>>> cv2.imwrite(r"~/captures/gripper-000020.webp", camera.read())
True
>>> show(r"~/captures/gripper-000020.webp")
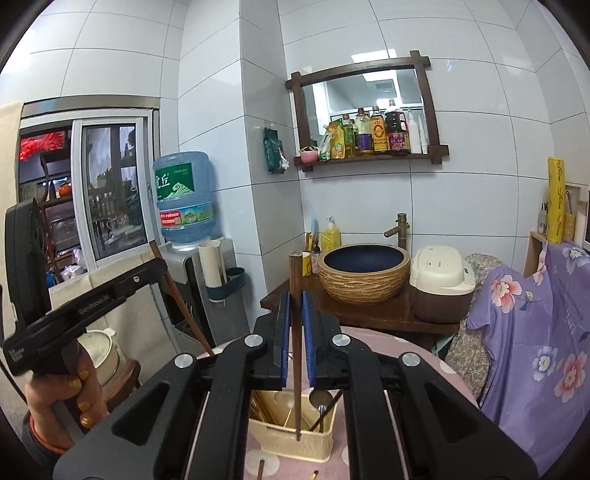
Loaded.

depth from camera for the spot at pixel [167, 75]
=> The z-distance from the camera to the spot at pixel [167, 75] is 893 mm.
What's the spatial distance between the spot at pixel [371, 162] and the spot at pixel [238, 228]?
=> The Euclidean distance from the spot at pixel [371, 162] to the spot at pixel [238, 228] measures 694 mm.
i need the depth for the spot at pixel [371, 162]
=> The spot at pixel [371, 162] lies at roughly 1011 mm from the camera.
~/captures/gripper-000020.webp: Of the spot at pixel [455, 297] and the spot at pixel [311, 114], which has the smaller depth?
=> Of the two, the spot at pixel [455, 297] and the spot at pixel [311, 114], the one nearest the camera is the spot at pixel [455, 297].
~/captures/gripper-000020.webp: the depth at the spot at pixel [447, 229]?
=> The depth at the spot at pixel [447, 229] is 908 mm.
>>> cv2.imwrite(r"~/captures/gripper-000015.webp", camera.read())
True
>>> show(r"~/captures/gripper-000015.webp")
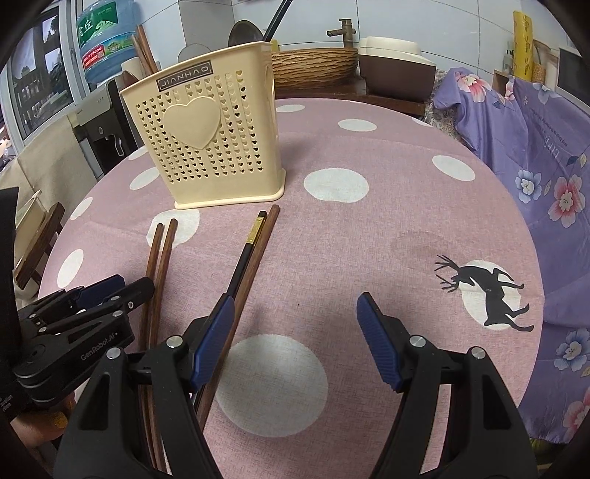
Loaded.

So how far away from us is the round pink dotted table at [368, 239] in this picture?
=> The camera's distance to the round pink dotted table at [368, 239] comes out to 184 mm.
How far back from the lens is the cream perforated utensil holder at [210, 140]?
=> The z-distance from the camera to the cream perforated utensil holder at [210, 140] is 178 mm.
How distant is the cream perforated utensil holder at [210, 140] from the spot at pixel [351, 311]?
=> The cream perforated utensil holder at [210, 140] lies at a distance from the spot at pixel [351, 311] of about 180 mm.
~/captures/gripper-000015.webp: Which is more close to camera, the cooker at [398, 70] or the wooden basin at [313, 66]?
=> Weighing the cooker at [398, 70] against the wooden basin at [313, 66] for camera distance, the nearer is the cooker.
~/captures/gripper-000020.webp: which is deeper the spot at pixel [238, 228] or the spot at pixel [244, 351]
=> For the spot at pixel [238, 228] versus the spot at pixel [244, 351], the deeper object is the spot at pixel [238, 228].
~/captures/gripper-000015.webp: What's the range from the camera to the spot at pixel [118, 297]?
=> The spot at pixel [118, 297] lies at roughly 112 mm from the camera.
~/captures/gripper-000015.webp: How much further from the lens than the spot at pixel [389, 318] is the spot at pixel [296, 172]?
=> Compared with the spot at pixel [389, 318], the spot at pixel [296, 172] is farther from the lens by 173 mm.
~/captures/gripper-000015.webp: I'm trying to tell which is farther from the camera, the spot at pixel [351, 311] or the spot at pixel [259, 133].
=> Comparing how far the spot at pixel [351, 311] and the spot at pixel [259, 133] are from the camera, the farther is the spot at pixel [259, 133].
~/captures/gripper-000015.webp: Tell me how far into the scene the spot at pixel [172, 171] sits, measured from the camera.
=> Along the camera's viewing axis, the spot at pixel [172, 171] is 204 mm out.
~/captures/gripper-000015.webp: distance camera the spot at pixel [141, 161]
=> Seen from the camera, the spot at pixel [141, 161] lies at a depth of 381 mm.
